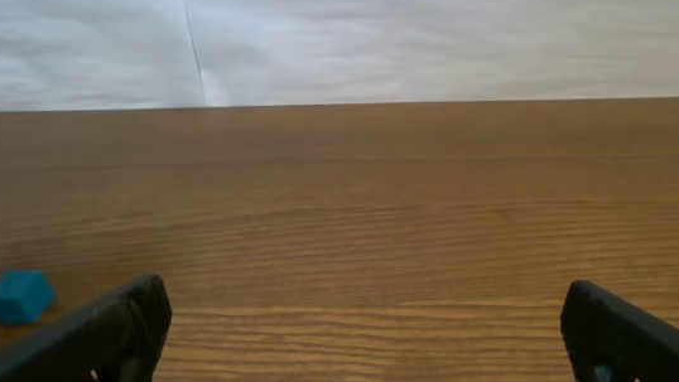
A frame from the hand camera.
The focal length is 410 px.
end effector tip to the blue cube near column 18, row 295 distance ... 32 centimetres.
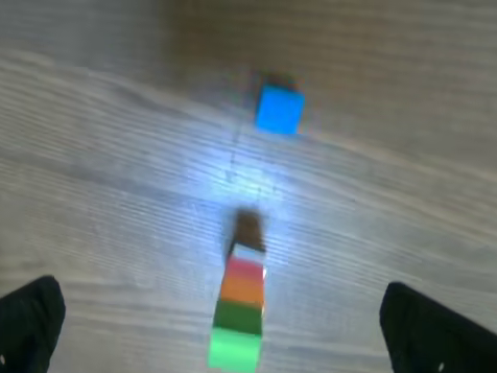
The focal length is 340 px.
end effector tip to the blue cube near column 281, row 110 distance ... 14 centimetres.
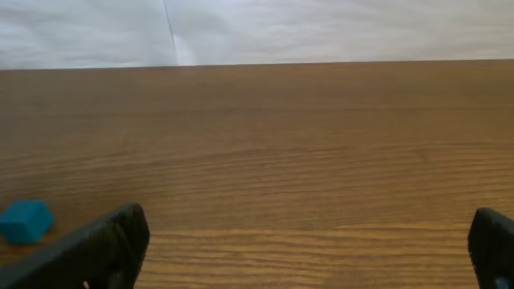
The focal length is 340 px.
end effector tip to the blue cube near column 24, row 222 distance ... 32 centimetres.
